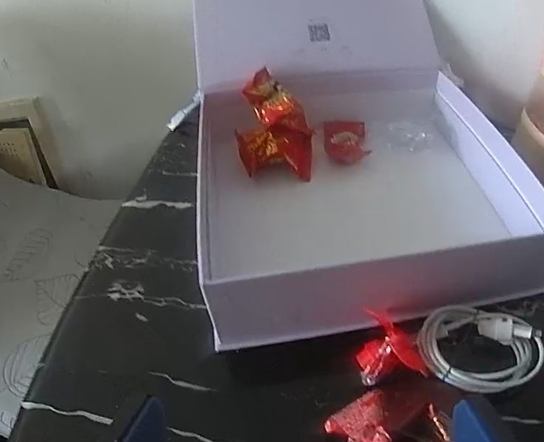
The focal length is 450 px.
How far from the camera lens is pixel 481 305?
26.4 centimetres

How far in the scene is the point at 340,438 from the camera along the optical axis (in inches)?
8.40

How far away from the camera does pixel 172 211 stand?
359 millimetres

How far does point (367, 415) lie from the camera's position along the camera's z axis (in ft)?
0.668

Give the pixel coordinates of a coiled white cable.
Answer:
(480, 350)

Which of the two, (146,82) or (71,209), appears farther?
(71,209)

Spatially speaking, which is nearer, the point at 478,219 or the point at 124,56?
the point at 478,219

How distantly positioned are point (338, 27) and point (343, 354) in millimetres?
294

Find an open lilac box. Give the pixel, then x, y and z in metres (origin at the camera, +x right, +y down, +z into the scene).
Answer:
[384, 268], at (0.058, 0.025, 0.230)

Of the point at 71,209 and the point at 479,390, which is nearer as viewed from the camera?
the point at 479,390

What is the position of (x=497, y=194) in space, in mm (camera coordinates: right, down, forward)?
(172, -24, 318)

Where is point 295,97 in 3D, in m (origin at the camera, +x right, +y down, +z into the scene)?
(0.019, -0.111, 0.396)

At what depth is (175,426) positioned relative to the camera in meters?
0.226

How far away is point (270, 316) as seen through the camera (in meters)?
0.244

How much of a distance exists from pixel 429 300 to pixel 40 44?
0.809m

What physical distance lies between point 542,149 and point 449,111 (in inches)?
3.75

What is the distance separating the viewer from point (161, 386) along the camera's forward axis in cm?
24.6

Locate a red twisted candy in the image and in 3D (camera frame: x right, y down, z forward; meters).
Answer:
(384,353), at (0.058, 0.068, 0.222)

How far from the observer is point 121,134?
84.0 cm

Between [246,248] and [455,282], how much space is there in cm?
14.5
